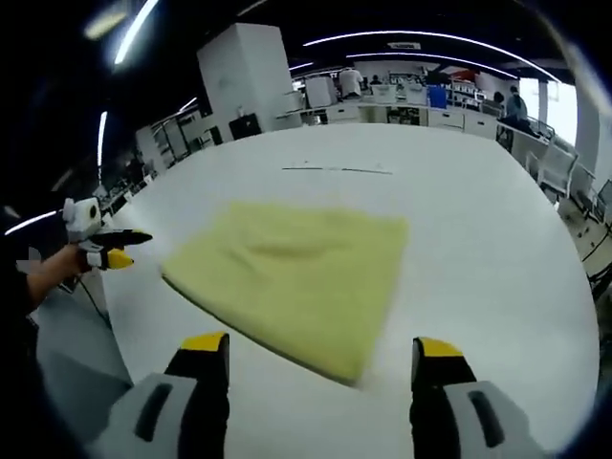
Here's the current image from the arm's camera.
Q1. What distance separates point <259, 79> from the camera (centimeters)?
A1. 202.8 centimetres

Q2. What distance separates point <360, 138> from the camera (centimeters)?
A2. 64.0 centimetres

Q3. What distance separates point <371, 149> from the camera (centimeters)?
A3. 52.5 centimetres

